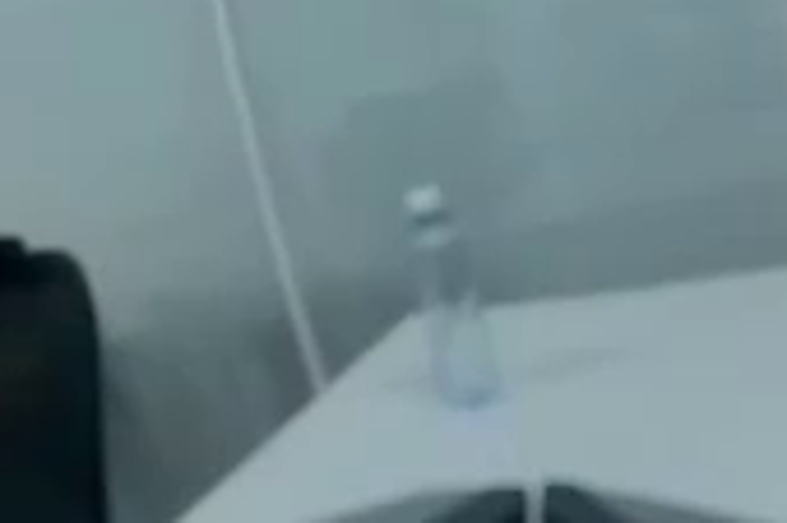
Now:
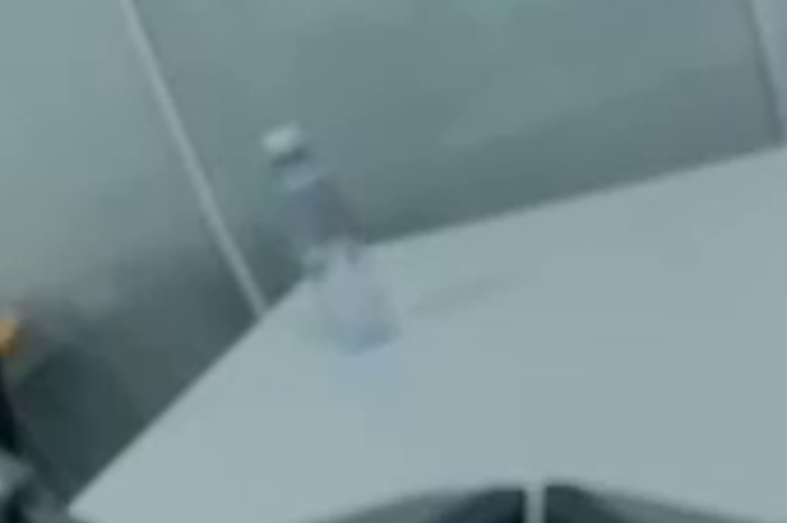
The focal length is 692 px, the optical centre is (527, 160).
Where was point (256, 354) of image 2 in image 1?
[350, 400]
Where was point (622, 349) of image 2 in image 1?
[736, 423]
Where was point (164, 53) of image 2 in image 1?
[252, 94]
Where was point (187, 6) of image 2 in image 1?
[283, 53]
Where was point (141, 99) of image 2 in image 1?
[221, 135]
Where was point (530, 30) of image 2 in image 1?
[617, 118]
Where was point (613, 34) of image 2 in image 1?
[695, 131]
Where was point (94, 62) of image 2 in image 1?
[179, 93]
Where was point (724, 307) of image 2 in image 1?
out of view
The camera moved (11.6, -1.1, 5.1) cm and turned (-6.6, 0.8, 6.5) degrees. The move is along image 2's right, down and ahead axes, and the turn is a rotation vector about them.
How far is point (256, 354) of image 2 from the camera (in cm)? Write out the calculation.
Same point in image 1: (350, 400)
Lens distortion: too large to triangulate
Estimated depth ≈ 75.5 cm
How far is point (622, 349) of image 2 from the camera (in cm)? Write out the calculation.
Same point in image 1: (736, 423)
Lens distortion: too large to triangulate
Estimated depth ≈ 53.4 cm
